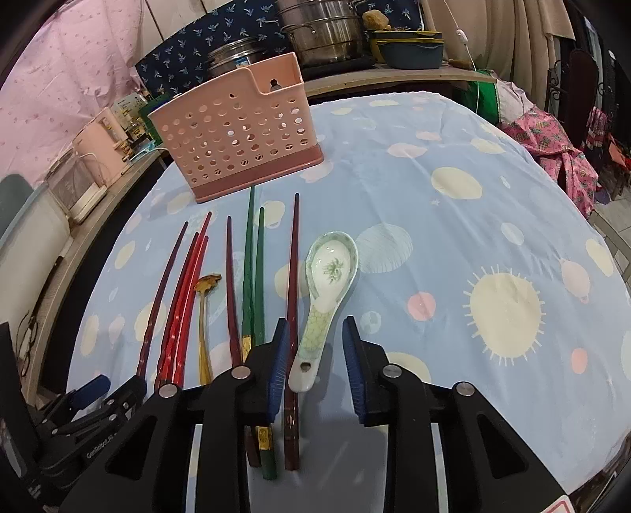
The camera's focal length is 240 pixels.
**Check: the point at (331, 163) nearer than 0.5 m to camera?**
Yes

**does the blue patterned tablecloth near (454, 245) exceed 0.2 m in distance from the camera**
No

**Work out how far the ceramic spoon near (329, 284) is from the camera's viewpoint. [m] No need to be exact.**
0.17

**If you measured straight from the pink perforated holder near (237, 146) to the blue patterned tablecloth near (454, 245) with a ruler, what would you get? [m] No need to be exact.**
0.25

